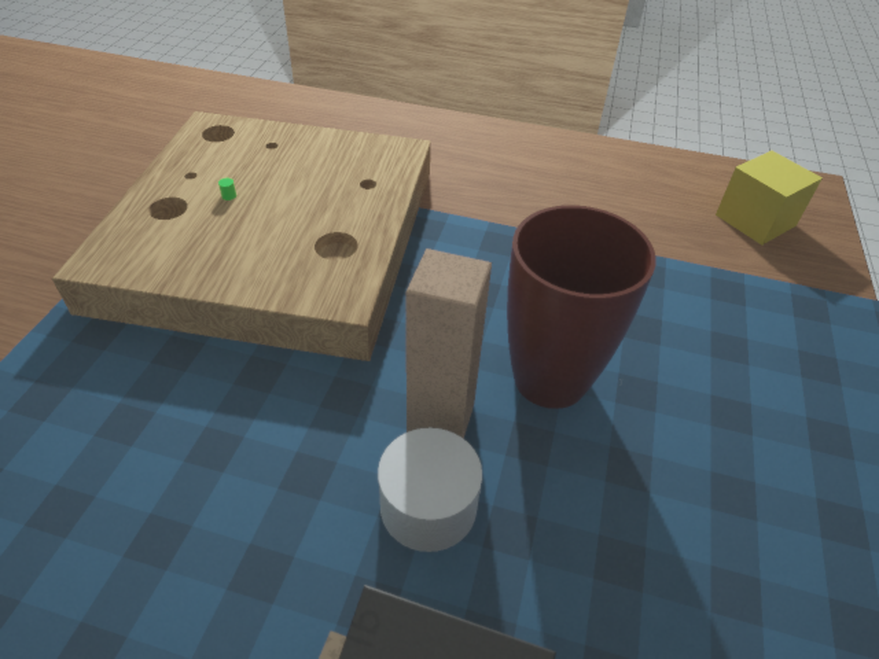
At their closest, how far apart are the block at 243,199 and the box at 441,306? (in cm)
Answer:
3.3
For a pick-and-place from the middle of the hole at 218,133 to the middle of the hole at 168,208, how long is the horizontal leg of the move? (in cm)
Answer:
8.1
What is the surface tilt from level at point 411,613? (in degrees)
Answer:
17
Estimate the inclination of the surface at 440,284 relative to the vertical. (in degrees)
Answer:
90
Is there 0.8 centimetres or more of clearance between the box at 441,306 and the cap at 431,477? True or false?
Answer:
True.
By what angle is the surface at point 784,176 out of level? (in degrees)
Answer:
0
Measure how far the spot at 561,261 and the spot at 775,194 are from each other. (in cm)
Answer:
17.2
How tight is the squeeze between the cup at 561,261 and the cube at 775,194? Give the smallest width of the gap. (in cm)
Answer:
15.8
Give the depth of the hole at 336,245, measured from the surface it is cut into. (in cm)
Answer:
0.8
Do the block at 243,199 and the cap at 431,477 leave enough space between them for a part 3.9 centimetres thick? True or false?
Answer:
True.
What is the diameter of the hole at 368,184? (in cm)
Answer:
1.0
